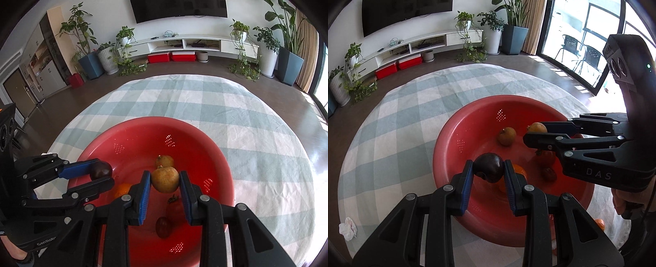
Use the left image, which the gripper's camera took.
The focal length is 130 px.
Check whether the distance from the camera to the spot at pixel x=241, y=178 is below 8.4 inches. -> Yes.
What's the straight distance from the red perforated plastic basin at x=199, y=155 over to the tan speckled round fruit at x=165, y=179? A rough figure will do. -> 2 inches.
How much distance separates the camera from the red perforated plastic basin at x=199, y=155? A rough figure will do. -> 6 inches.
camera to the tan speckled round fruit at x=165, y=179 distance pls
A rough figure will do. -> 4 inches.
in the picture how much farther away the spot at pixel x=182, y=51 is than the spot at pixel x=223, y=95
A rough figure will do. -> 48 inches.
